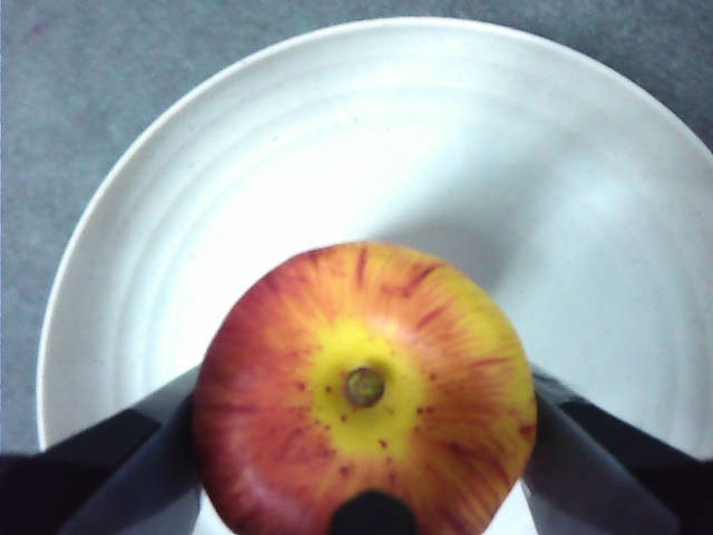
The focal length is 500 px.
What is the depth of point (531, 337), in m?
0.156
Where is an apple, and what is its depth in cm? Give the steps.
Position in the image: (364, 370)
Edge pixels: (196, 388), (533, 388)
Apparent size = 533 - 196 = 337 px
Actual size ≈ 6.3 cm
Distance from the camera = focal length × actual size / apparent size = 500 × 6.3 / 337 = 9.3 cm
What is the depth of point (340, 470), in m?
0.083
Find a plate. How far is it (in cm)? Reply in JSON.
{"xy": [476, 144], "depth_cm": 15.1}
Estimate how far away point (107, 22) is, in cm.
16.2
